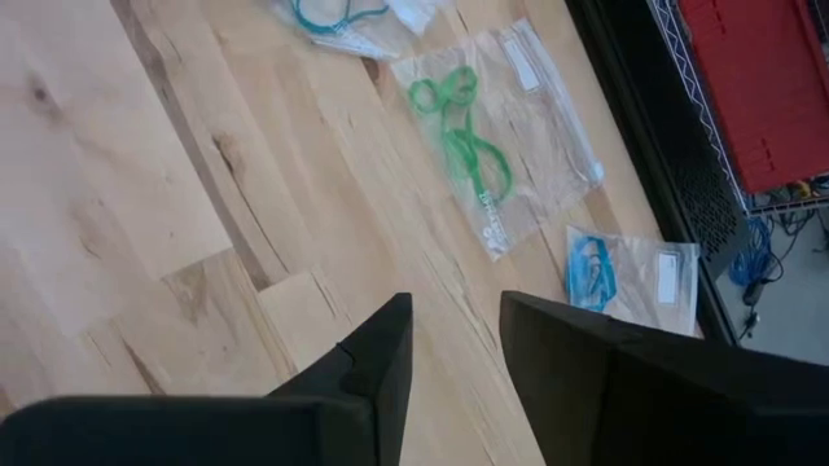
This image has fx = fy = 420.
Is the white label at pixel (669, 259) left or right of the robot hand?
(A) right
(B) left
(A) right

My fingers need to get to the bag at pixel (490, 105). Left or right, up or down, forward or back, by how much each?
(A) 1.9 inches to the left, 1.4 inches up, 10.2 inches forward
(B) 1.9 inches to the right, 1.4 inches up, 10.2 inches forward
(C) 1.9 inches to the left, 1.4 inches down, 10.2 inches forward
(D) 1.9 inches to the right, 1.4 inches down, 10.2 inches forward
(B) 1.9 inches to the right, 1.4 inches up, 10.2 inches forward

Robot, how far forward along the gripper's pointing direction is the white label at pixel (669, 259) from your fingertips?
(A) 17.7 inches
(B) 10.5 inches
(C) 29.8 inches
(D) 6.3 inches
(B) 10.5 inches

